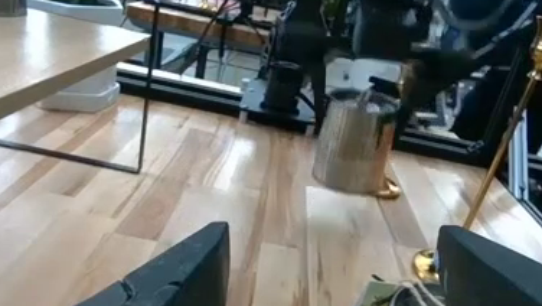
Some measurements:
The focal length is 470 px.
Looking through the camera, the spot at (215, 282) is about 9 centimetres away.
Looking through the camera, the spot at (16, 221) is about 39 centimetres away.
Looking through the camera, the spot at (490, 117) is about 81 centimetres away.
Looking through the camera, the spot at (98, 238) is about 39 centimetres away.
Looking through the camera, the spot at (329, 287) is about 38 centimetres away.
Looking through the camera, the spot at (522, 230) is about 60 centimetres away.
